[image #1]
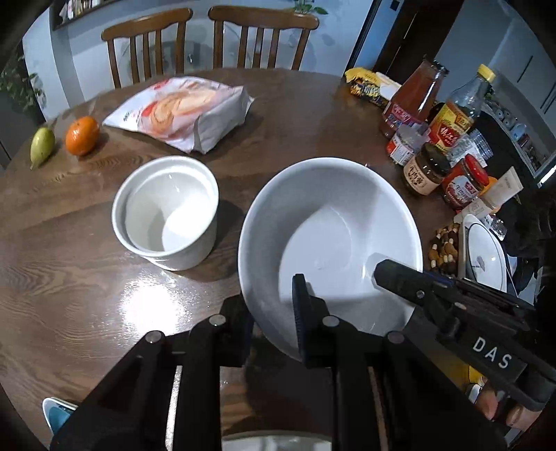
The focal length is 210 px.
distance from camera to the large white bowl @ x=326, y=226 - 15.0 cm
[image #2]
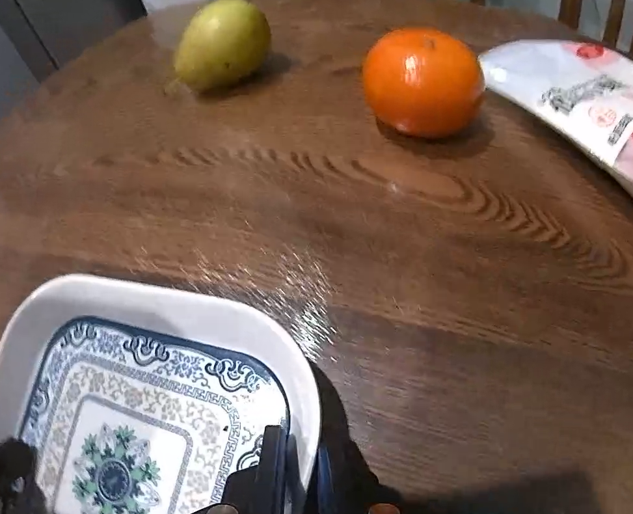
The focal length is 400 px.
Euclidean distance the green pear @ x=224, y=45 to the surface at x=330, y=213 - 13.6 cm
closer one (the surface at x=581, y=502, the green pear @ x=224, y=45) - The surface at x=581, y=502
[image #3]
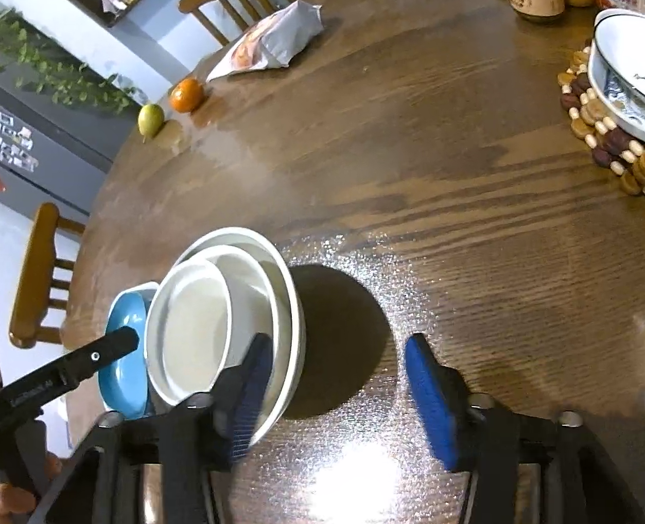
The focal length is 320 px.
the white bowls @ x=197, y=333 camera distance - 19.2 cm
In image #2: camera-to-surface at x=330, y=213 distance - 18.5 cm
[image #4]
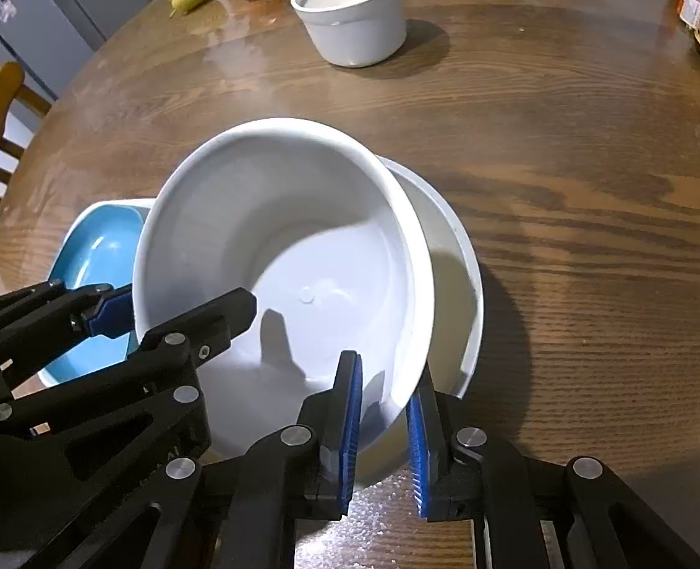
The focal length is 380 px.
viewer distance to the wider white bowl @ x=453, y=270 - 12.9 cm
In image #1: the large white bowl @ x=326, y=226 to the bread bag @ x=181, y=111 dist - 19.8 cm
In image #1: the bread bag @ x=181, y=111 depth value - 19.5 cm
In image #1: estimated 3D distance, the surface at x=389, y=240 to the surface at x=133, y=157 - 29.9 cm
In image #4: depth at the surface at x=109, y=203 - 23.9 cm
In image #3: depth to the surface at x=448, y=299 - 17.1 cm
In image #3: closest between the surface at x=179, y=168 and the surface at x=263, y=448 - The surface at x=263, y=448
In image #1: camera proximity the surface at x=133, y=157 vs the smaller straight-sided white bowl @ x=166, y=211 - The smaller straight-sided white bowl @ x=166, y=211
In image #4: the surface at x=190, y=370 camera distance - 10.5 cm
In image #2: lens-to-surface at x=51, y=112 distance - 29.7 cm
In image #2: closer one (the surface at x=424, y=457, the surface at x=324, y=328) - The surface at x=424, y=457
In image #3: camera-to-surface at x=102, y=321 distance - 40.0 cm
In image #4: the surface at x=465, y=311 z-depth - 12.2 cm
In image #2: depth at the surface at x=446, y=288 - 15.9 cm
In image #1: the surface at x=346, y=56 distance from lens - 104.2 cm
